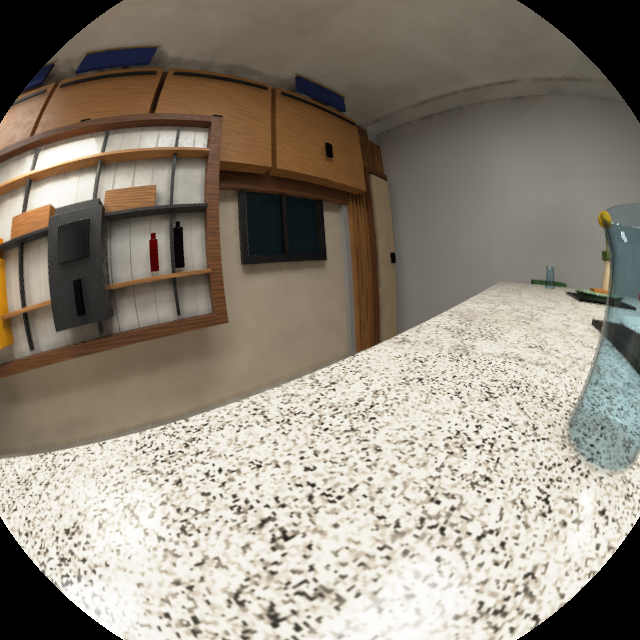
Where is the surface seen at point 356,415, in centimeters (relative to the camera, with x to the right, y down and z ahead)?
(2.9, 7.7, 16.9)

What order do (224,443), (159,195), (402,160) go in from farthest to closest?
(402,160), (159,195), (224,443)

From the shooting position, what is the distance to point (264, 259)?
1.826m

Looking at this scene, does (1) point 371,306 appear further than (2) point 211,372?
Yes

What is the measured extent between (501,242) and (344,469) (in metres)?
2.812

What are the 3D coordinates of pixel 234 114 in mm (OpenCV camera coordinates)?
(-691, -1662, 1200)

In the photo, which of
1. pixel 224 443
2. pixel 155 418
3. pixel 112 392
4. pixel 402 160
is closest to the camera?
pixel 224 443

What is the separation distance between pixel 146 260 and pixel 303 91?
7.260 ft

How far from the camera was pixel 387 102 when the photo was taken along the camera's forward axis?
6.073 feet

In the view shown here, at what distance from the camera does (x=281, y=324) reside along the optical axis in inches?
83.77

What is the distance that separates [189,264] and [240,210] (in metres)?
0.719

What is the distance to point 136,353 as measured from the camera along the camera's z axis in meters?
1.301

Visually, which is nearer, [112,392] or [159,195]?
[159,195]

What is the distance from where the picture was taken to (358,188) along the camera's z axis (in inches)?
85.54

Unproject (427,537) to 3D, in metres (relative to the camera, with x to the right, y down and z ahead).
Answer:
(0.049, 0.099, 0.060)

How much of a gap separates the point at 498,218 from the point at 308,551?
291.7 cm

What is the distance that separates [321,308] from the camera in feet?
7.955

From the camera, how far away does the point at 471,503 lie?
0.070m

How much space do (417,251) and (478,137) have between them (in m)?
1.806

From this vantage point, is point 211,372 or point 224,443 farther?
point 211,372

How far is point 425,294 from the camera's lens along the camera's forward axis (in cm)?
277.1

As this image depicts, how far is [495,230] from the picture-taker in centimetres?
186.3

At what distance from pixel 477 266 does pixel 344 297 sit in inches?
65.42
